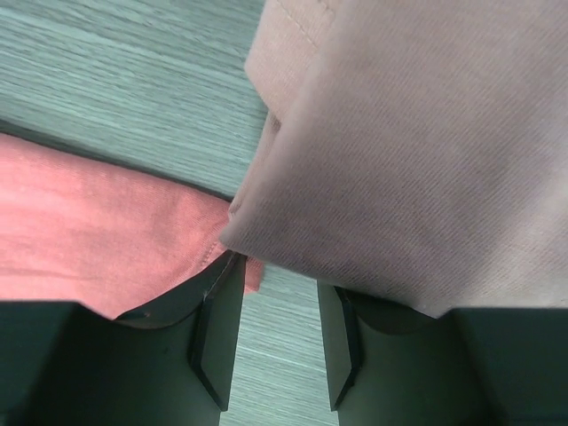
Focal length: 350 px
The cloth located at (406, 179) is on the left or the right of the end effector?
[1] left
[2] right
[2] right
